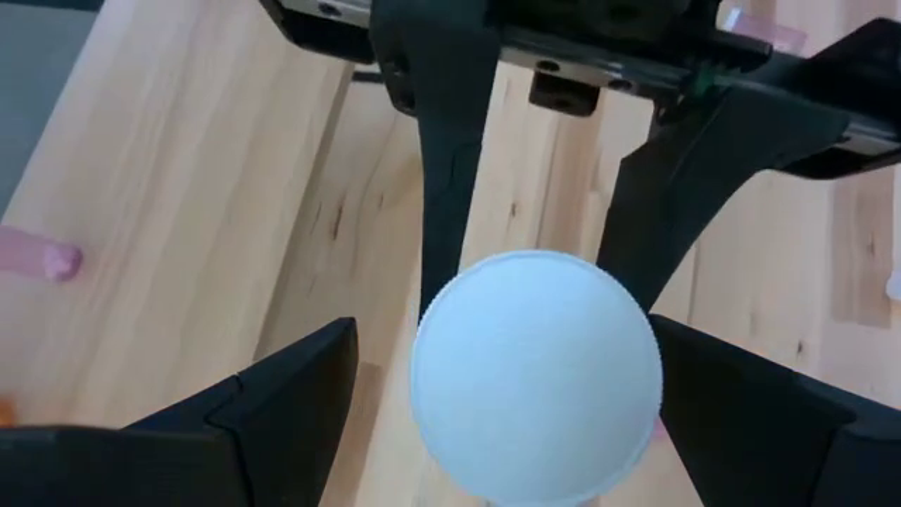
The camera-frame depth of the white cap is 7.9 cm.
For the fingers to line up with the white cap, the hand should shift 0.4 cm right.
